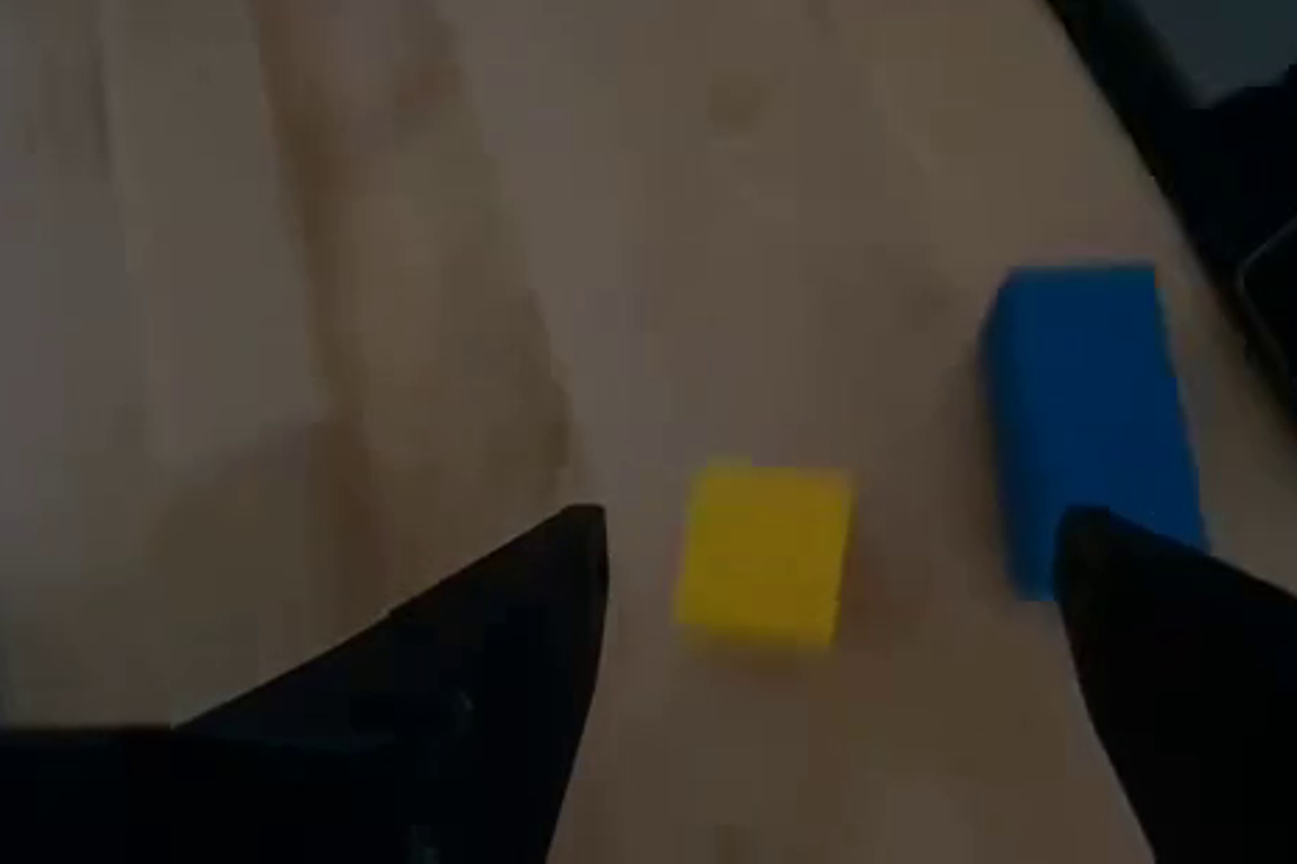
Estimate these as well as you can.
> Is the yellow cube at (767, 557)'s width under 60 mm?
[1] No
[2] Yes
[2]
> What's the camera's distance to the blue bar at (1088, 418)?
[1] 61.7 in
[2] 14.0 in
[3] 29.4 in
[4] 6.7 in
[4]
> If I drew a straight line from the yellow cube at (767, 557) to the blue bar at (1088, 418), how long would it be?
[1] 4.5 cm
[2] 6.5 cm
[2]
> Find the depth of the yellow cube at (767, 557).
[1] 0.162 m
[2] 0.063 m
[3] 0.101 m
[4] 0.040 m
[1]
